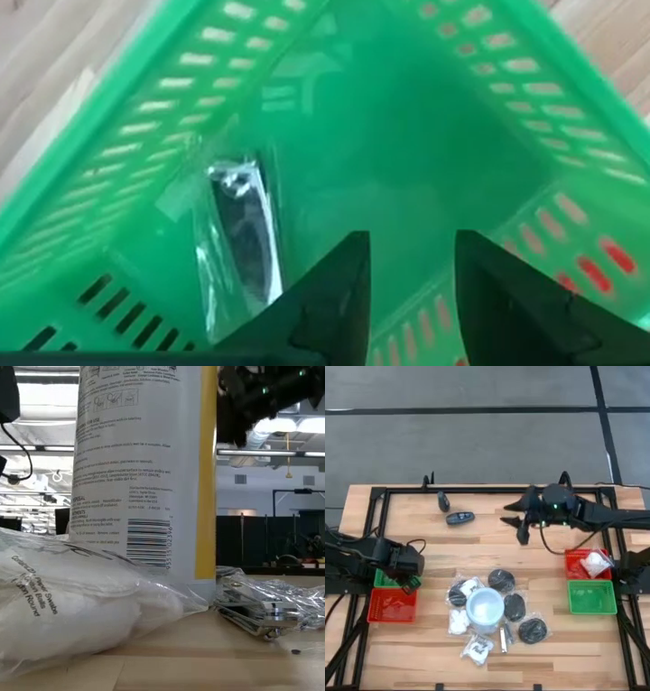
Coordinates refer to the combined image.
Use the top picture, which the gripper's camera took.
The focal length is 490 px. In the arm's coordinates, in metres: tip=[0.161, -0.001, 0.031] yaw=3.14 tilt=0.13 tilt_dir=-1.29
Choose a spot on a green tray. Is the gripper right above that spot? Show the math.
Green tray: at (387, 131)
Going straight down, the gripper lands at: (412, 196)
Offset right in the image ≈ -0.008 m
Offset up in the image ≈ 0.020 m
Image right, in the arm's axes = (cos(yaw), sin(yaw)) = (cos(3.14), sin(3.14)) = (-1.000, 0.002)
Image up, in the arm's axes = (-sin(yaw), cos(yaw)) = (-0.002, -1.000)
Move = offset right * image right + offset up * image up = -0.008 * (-1.000, 0.002) + 0.020 * (-0.002, -1.000) = (0.008, -0.020) m
Goal = tip + move = (0.161, -0.001) + (0.008, -0.020) = (0.169, -0.021) m
Length of the move = sqrt(0.008^2 + (-0.020)^2) = 0.022 m
Lined up (within 0.02 m)? 0.022 >= 0.02, so no
